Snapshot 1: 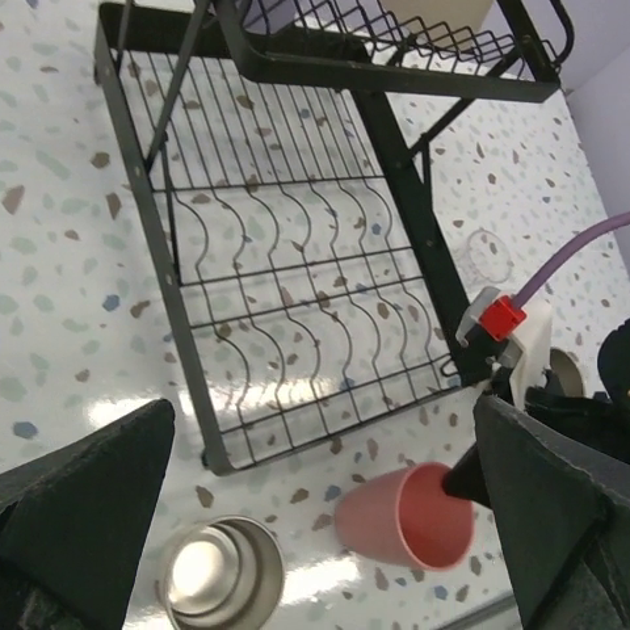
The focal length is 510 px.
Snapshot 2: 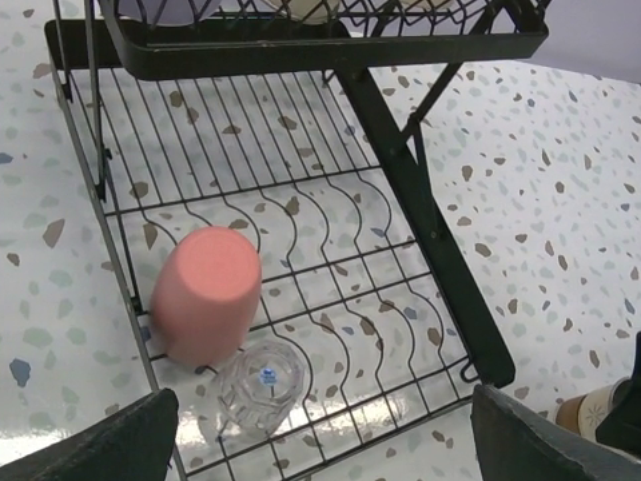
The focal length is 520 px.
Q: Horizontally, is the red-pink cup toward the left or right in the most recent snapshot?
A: left
